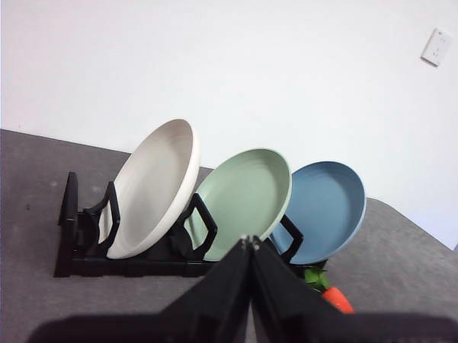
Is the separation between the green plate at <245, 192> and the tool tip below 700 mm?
Yes.

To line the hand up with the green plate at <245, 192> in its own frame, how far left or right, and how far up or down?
Left: 8 mm, down: 149 mm.

